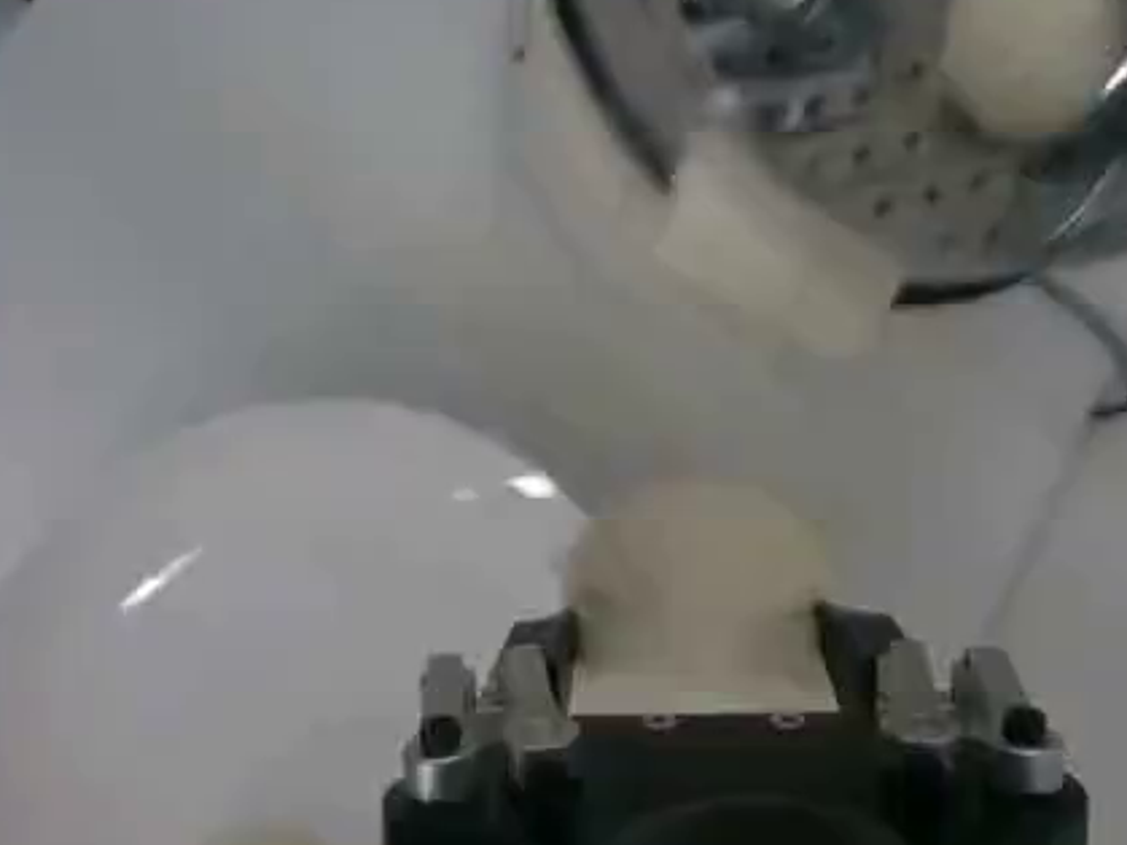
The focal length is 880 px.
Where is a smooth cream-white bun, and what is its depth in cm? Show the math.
Pixel: (1034, 14)
Edge pixels: (948, 31), (1116, 54)
Apparent size = sqrt((1116 - 948)^2 + (54 - 31)^2) = 170 px
Physical size: about 6.5 cm
Distance from the camera = focal length * physical size / apparent size = 880 * 6.5 / 170 = 33.6 cm
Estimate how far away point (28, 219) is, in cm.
39.3
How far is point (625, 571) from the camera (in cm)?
20.5
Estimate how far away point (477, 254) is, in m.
0.450
